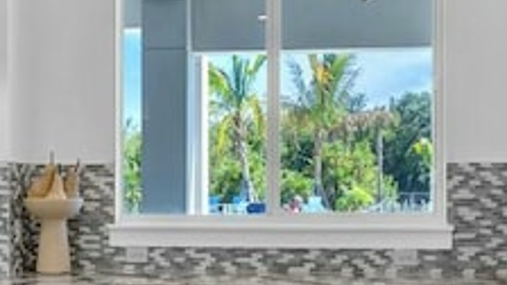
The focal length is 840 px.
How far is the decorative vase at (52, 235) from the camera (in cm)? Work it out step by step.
Endpoints: (52, 196), (52, 275)
Actual size ~ 36.8 cm
Apparent size = 275 - 196 = 79 px
Depth = focal length * actual size / apparent size = 840 * 36.8 / 79 = 391.3 cm
